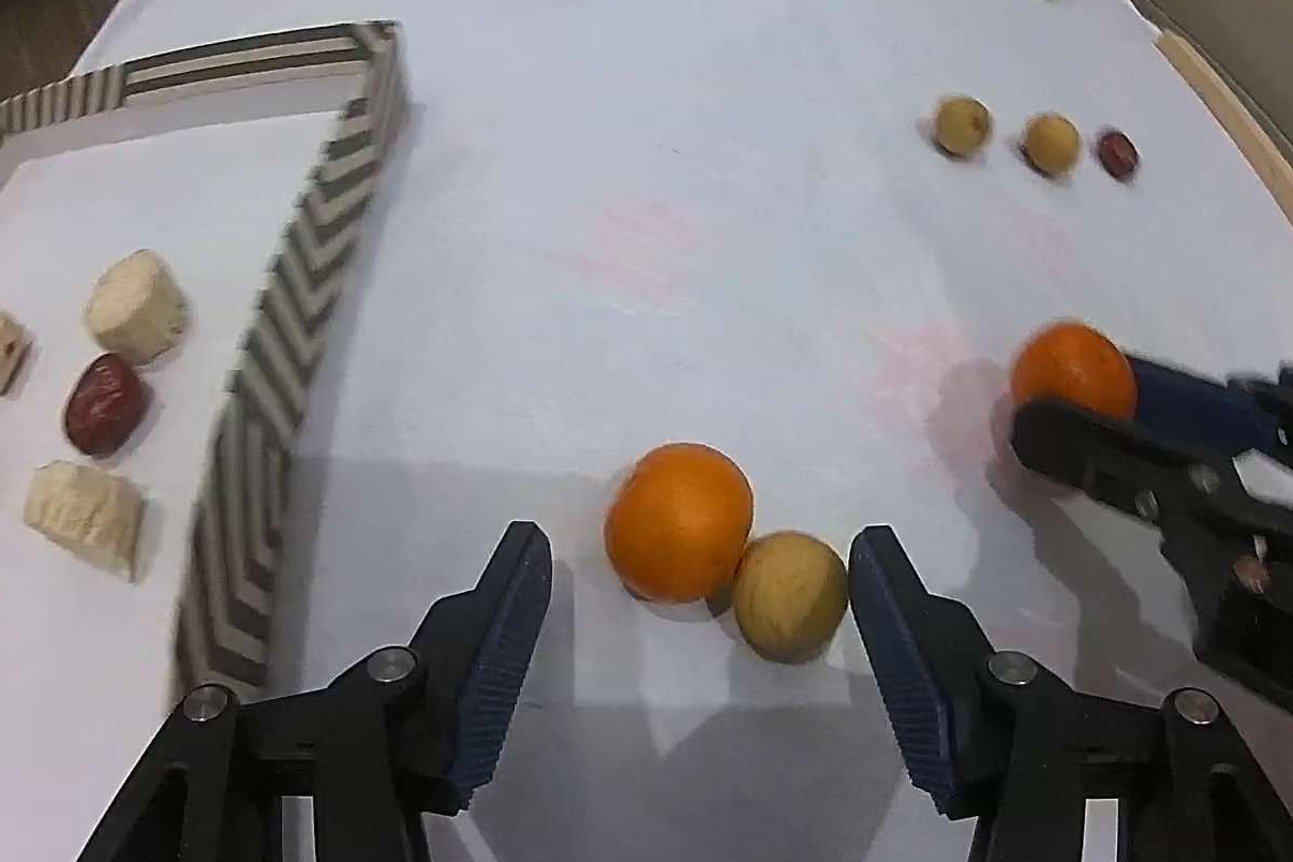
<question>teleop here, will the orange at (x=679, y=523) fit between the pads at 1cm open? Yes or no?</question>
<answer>no</answer>
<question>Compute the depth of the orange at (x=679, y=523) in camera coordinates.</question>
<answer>Looking through the camera, the orange at (x=679, y=523) is about 0.116m away.</answer>
